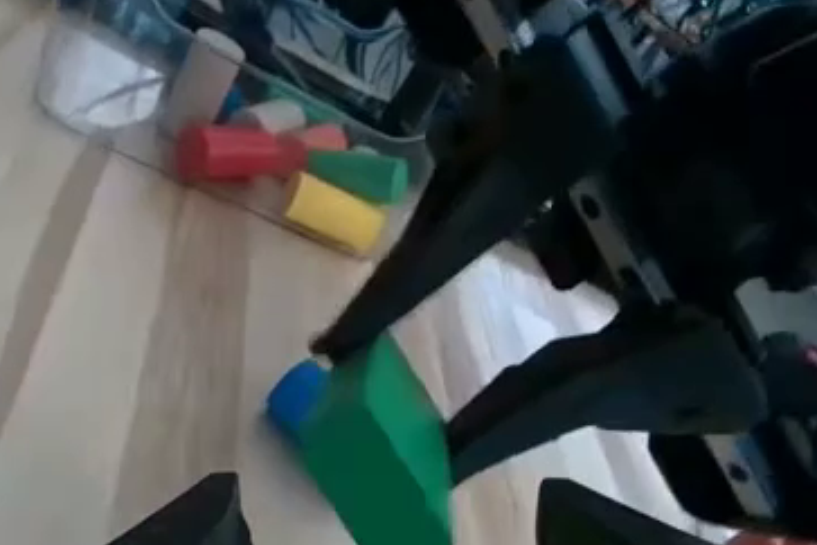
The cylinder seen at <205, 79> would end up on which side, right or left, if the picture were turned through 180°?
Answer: right
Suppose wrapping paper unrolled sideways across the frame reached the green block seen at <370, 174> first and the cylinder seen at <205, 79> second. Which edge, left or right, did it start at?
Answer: right
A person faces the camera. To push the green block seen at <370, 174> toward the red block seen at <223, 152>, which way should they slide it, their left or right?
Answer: right
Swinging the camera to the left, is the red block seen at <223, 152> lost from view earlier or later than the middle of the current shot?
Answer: later
